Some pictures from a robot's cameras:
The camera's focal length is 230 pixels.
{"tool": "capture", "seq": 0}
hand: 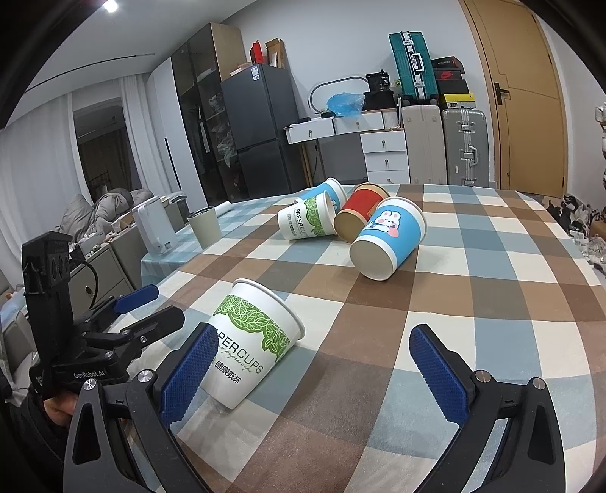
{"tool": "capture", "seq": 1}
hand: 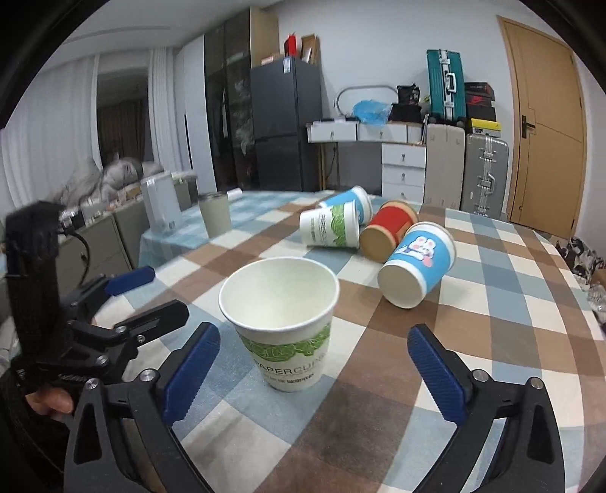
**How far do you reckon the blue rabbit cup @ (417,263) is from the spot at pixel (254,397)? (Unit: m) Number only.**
0.194

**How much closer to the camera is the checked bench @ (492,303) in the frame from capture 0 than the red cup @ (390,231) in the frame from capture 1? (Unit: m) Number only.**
0.121

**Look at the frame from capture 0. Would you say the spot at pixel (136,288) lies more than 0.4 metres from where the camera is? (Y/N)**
Y

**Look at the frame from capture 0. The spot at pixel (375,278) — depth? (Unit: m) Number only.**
0.261

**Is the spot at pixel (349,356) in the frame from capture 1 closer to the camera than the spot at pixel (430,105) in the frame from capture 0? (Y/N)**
Y

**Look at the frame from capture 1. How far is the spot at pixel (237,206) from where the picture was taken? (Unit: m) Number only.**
0.994

